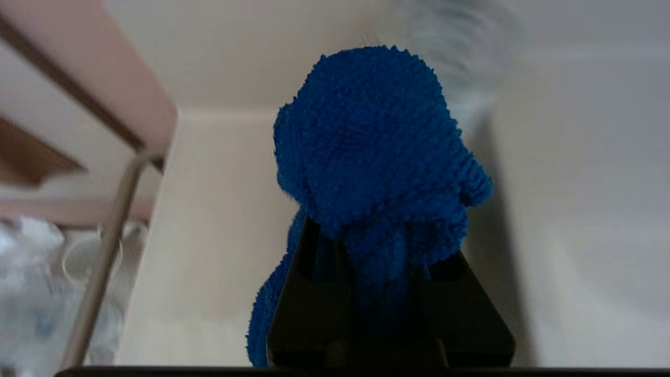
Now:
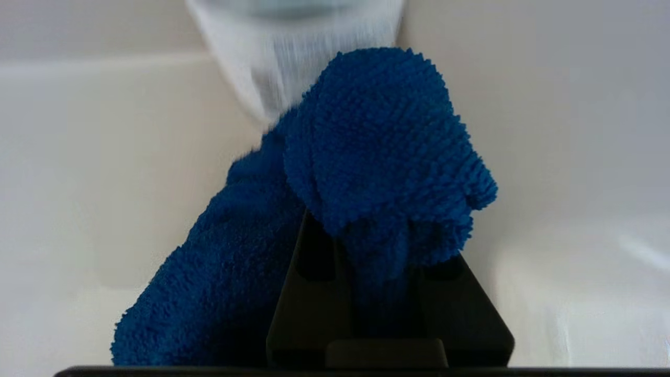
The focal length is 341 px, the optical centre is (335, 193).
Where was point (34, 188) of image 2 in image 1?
[253, 176]
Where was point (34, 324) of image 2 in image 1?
[247, 263]
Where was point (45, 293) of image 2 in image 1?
[255, 244]
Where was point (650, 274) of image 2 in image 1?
out of view
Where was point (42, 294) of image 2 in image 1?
[253, 244]
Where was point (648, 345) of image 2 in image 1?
out of view
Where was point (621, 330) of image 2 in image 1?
out of view
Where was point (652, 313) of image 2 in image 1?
out of view
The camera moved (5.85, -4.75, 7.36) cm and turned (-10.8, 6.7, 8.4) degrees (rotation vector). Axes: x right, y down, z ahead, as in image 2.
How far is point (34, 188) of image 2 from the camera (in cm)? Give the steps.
Match in image 1: (253, 176)
Lens distortion: small
Without the rotation = (253, 176) rotated by (10.8, -6.7, -8.4) degrees = (200, 125)
Shift in x = 200 - 34 = 166 px
Pixels from centre = 200 - 335 = -135 px
Depth = (focal length × move right - pixels from centre × move ahead) / shift = (341 × 5.85 - (-135) × 7.36) / 166 = (1994.85 - (-993.6)) / 166 = 2988.45 / 166 = 18.0 cm
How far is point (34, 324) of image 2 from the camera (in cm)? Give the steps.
Match in image 1: (247, 263)
Lens distortion: small
Without the rotation = (247, 263) rotated by (10.8, -6.7, -8.4) degrees = (213, 214)
Shift in x = 213 - 34 = 179 px
Pixels from centre = 213 - 335 = -122 px
Depth = (focal length × move right - pixels from centre × move ahead) / shift = (341 × 5.85 - (-122) × 7.36) / 179 = (1994.85 - (-897.92)) / 179 = 2892.77 / 179 = 16.2 cm
